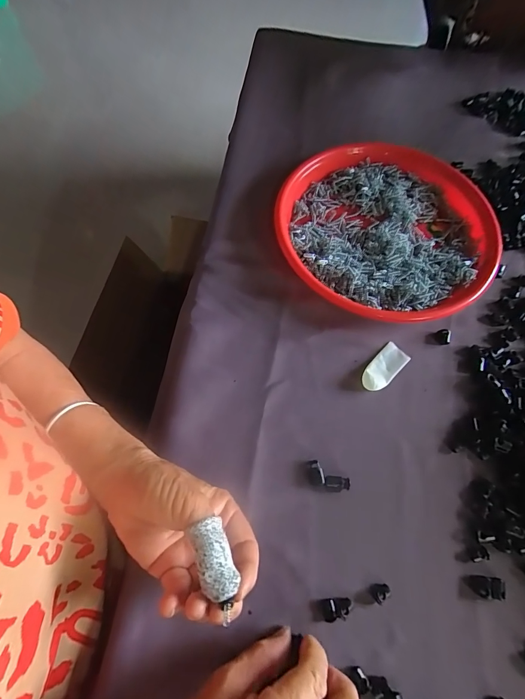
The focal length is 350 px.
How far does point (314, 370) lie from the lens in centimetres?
34.0

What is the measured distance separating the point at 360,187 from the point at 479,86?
0.858 feet

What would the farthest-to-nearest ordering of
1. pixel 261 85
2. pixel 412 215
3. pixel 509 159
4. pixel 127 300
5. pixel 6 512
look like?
pixel 127 300, pixel 261 85, pixel 509 159, pixel 412 215, pixel 6 512

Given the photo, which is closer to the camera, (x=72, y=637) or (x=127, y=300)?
(x=72, y=637)

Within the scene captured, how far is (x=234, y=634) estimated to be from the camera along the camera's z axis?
0.26 meters

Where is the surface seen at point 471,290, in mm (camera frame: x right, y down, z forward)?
(208, -59, 347)

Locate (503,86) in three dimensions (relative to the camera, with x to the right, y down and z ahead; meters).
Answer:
(0.337, -0.368, 0.487)

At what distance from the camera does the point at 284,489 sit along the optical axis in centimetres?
29.7

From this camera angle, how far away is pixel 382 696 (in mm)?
245

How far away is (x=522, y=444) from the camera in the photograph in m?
0.30

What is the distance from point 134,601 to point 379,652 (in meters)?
0.18

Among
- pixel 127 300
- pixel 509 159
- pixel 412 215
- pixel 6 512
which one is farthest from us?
pixel 127 300

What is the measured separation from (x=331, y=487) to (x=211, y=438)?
0.366ft

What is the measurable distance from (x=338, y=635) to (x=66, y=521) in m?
0.21

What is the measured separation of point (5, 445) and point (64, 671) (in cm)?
19.0

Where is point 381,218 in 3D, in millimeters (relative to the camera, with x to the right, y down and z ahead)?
(136, -150, 399)

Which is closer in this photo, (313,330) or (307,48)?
(313,330)

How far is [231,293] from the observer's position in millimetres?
369

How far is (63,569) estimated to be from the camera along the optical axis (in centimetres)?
25.0

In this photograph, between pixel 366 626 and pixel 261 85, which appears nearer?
pixel 366 626

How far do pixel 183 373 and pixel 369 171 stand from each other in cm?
32.5

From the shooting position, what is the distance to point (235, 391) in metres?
0.33

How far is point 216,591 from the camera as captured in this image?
0.677ft
